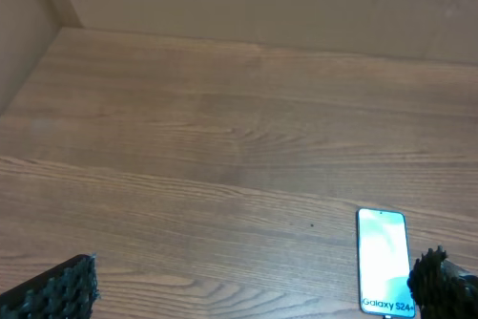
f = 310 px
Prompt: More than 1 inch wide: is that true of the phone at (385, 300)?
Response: Yes

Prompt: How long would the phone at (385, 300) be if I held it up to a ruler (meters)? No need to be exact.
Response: Estimated 0.16 meters.

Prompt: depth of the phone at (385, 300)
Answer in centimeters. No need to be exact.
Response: It's about 44 centimeters away.

